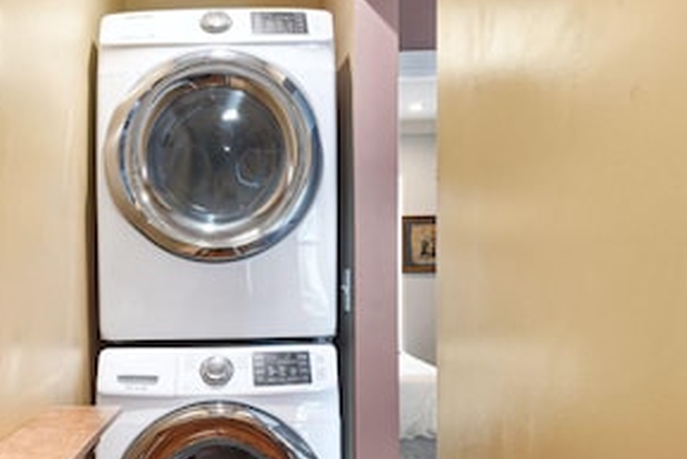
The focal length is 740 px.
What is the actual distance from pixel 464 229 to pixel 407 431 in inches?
127

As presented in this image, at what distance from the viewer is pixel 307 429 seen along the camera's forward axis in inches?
82.2

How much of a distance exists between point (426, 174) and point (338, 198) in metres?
4.50

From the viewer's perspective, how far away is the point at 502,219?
112cm

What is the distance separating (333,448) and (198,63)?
118cm

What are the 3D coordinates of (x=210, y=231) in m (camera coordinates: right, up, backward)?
(-0.39, -0.01, -2.16)

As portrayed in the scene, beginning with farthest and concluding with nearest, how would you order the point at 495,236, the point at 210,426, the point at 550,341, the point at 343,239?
the point at 343,239
the point at 210,426
the point at 495,236
the point at 550,341

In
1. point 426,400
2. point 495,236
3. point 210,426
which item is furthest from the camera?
point 426,400

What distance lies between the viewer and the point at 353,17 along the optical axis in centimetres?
236

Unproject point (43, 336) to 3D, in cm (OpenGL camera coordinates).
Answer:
(-68, -24, -160)

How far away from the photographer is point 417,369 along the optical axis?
179 inches

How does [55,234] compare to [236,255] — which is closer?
[55,234]

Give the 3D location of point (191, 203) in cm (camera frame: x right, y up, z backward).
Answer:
(-46, 7, -224)

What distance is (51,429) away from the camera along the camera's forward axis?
1.39 m

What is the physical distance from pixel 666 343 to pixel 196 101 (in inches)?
69.5

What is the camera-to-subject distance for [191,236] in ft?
7.02

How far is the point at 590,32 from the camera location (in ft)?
2.91

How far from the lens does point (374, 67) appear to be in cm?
232

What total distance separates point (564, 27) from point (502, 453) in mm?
569

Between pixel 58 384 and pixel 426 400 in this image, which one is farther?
pixel 426 400

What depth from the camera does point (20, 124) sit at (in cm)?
148

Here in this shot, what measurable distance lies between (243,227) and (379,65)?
63 cm
